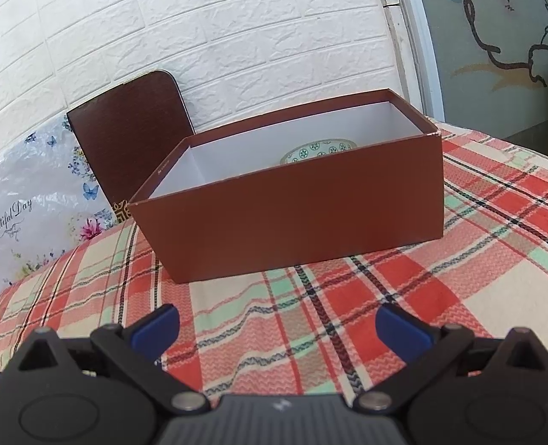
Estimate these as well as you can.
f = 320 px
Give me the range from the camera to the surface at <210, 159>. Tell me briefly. Somewhere near 42.0 cm.
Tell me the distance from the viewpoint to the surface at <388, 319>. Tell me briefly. Roughly 10.9 cm.
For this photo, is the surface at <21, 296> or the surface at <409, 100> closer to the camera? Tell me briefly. The surface at <21, 296> is closer.
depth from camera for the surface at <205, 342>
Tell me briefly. Roughly 23.5 cm from the viewpoint.
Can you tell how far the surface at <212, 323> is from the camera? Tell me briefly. Depth: 25.3 cm.
